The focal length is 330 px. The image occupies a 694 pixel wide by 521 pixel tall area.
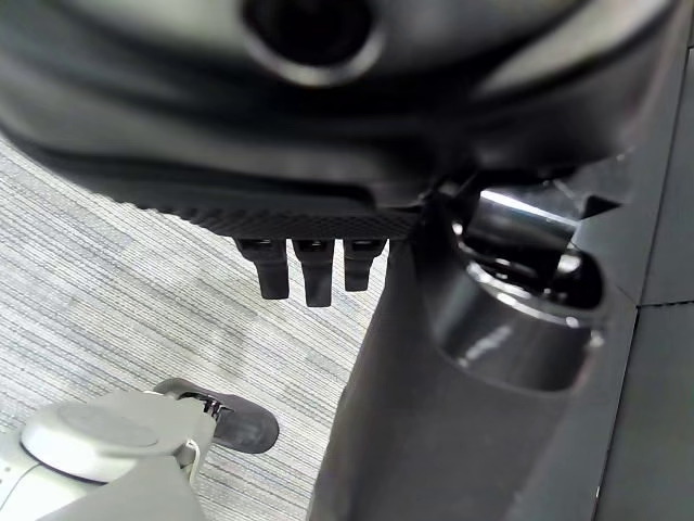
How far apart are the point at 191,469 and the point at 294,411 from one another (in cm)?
33.5

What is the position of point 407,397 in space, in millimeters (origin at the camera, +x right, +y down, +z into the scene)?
(9, 26, 69)

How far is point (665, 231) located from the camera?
73.7 cm

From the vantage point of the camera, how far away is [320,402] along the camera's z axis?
60.0cm

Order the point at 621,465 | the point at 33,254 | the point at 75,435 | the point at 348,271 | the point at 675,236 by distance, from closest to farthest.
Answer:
the point at 348,271
the point at 75,435
the point at 33,254
the point at 621,465
the point at 675,236

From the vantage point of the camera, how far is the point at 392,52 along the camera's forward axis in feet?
0.141

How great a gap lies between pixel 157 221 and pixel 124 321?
0.514ft

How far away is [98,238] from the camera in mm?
476

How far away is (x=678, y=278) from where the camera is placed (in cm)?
66.5

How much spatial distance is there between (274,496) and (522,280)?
2.096 ft

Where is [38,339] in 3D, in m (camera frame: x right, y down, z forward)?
(-0.437, 0.085, 0.438)

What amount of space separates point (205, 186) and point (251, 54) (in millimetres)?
27

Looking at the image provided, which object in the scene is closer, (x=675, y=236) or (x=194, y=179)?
(x=194, y=179)

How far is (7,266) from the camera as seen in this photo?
16.91 inches

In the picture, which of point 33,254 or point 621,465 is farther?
point 621,465

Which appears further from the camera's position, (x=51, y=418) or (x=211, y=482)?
(x=211, y=482)

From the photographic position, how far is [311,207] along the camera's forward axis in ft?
0.231

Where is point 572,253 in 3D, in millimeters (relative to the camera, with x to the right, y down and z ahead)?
(39, -4, 62)

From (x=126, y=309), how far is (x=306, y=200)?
54.1 cm

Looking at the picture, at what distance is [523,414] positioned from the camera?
6.0 cm

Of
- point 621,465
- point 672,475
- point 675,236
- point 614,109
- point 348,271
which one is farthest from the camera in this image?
point 675,236

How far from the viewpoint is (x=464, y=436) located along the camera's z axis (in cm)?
6.4

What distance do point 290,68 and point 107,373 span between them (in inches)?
22.72
